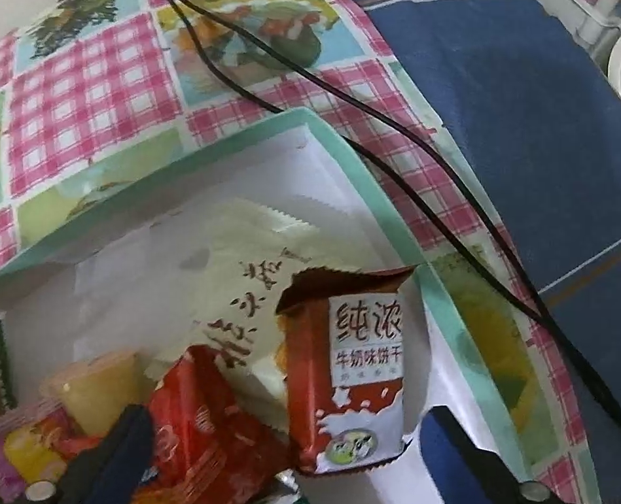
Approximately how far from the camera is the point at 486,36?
24.6cm

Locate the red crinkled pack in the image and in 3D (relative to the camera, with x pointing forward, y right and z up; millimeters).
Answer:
(205, 440), at (121, -35, -63)

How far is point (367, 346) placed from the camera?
13.6cm

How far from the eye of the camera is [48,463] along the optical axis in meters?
0.119

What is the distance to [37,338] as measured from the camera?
171mm

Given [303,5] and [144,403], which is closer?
[144,403]

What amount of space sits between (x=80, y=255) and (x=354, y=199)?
139mm

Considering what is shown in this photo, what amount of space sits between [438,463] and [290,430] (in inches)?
2.67

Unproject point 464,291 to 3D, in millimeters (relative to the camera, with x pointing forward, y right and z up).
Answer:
(182, 73, -18)

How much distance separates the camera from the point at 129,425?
3.26 inches

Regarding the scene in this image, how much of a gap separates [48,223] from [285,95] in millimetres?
155

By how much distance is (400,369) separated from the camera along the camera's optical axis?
14.0 cm

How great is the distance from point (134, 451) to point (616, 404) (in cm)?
22.2

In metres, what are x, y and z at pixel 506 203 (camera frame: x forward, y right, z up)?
(0.198, 0.105, 0.028)

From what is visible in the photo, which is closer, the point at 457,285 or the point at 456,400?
the point at 456,400

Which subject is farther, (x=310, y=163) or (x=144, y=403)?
(x=310, y=163)

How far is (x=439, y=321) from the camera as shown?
0.520ft

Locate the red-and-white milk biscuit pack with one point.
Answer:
[352,369]

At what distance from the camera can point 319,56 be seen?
22.7 cm
